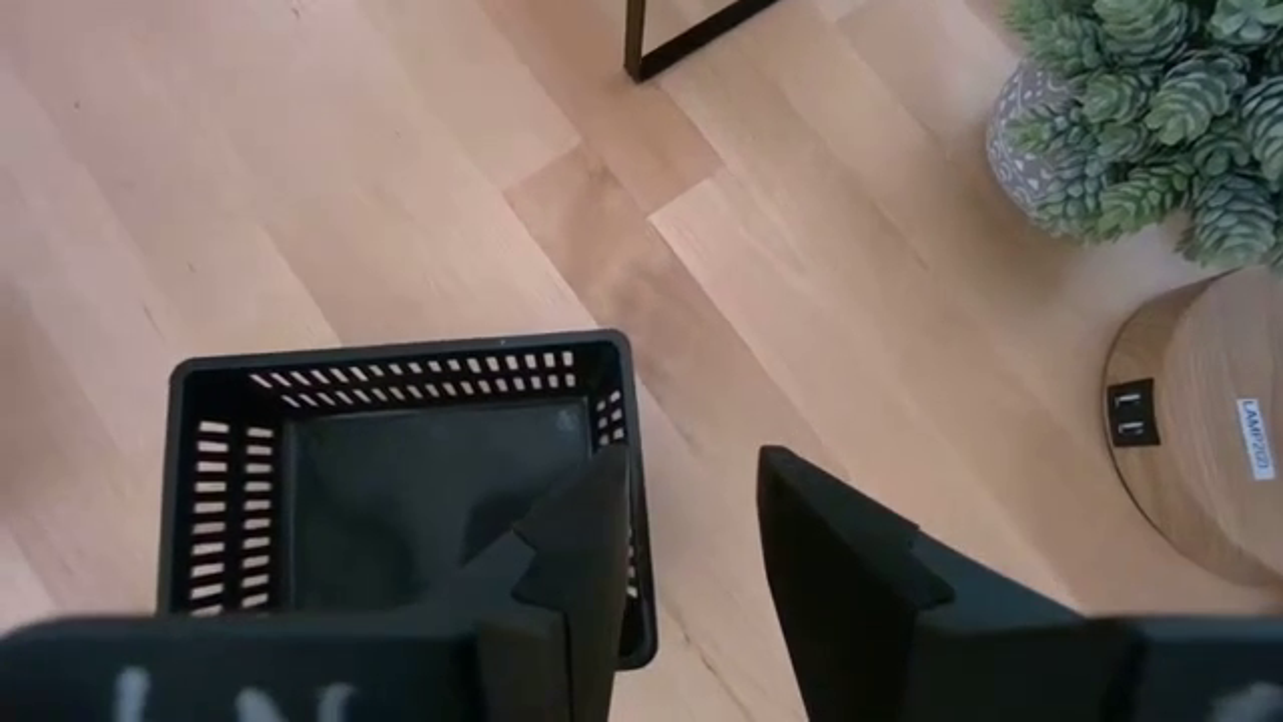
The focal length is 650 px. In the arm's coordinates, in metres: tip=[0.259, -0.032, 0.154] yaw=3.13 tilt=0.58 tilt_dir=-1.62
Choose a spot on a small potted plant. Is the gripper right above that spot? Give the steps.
Small potted plant: at (1137, 119)
Where the gripper would land: (654, 497)
Gap right in the picture ≈ 0.165 m
Gap up in the picture ≈ 0.128 m
Picture right, in the arm's axes = (cos(yaw), sin(yaw)) = (cos(3.13), sin(3.13)) = (-1.000, 0.012)
Picture up, in the arm's axes = (-sin(yaw), cos(yaw)) = (-0.012, -1.000)
Move = gap right * picture right + gap up * picture up = 0.165 * (-1.000, 0.012) + 0.128 * (-0.012, -1.000) = (-0.167, -0.126) m
Target = tip + move = (0.259, -0.032) + (-0.167, -0.126) = (0.092, -0.158) m
Length of the move = sqrt((-0.167)^2 + (-0.126)^2) = 0.209 m
Lined up (within 0.02 m)? 0.209 >= 0.02, so no
